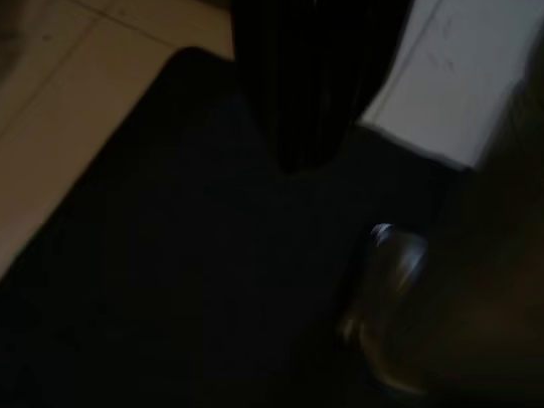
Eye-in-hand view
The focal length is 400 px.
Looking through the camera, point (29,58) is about 84.1 centimeters away.
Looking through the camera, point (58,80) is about 82.3 centimeters away.
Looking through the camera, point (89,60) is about 83.5 centimeters away.
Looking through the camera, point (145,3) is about 87.9 centimeters away.
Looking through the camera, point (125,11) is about 87.4 centimeters away.
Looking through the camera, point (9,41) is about 85.7 centimeters away.
